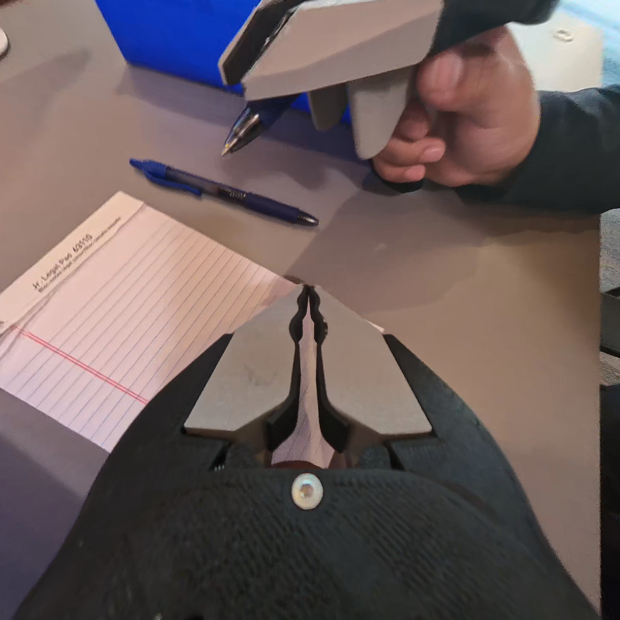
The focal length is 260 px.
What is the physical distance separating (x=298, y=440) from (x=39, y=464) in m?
0.12

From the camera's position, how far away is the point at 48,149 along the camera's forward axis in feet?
0.62

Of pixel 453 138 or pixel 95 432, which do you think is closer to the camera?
pixel 95 432

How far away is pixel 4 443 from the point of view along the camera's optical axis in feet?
0.41

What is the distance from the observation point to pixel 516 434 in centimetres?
15.9

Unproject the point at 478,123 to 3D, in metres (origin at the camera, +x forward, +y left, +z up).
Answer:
(0.140, -0.091, 0.100)

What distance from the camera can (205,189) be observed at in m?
0.19

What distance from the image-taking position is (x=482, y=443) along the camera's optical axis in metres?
0.06

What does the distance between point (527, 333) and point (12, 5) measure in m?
0.53

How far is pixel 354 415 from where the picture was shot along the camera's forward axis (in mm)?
68

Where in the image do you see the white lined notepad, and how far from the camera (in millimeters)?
(117,302), 156 millimeters

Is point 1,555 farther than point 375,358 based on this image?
Yes

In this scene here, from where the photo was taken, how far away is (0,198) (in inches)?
6.72

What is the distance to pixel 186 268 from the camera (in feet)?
0.56

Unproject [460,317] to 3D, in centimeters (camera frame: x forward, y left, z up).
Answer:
(18.4, -10.7, -0.5)

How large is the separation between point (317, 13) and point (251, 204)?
0.391ft

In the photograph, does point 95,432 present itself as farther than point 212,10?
No
